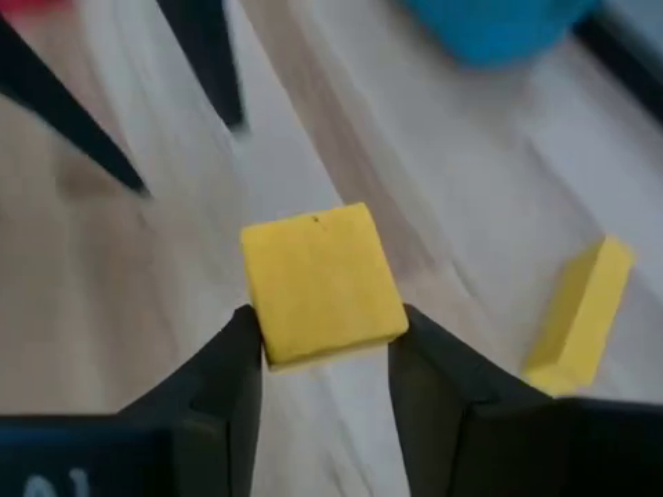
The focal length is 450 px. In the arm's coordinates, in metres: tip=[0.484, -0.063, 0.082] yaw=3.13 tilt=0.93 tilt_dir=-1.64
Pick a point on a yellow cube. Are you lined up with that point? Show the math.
Yellow cube: pixel (321, 282)
Going straight down, the gripper lands at: (314, 325)
Error right in the picture ~ -0.002 m
Error up in the picture ~ 0.003 m
Picture right, in the arm's axes = (cos(yaw), sin(yaw)) = (cos(3.13), sin(3.13)) = (-1.000, 0.012)
Picture up, in the arm's axes = (-sin(yaw), cos(yaw)) = (-0.012, -1.000)
Move = error right * picture right + error up * picture up = -0.002 * (-1.000, 0.012) + 0.003 * (-0.012, -1.000) = (0.002, -0.003) m
New position = tip + move = (0.484, -0.063) + (0.002, -0.003) = (0.486, -0.066) m
Distance to move = sqrt(0.002**2 + (-0.003)**2) = 0.004 m
Lined up (within 0.02 m)? 0.004 < 0.02, so yes
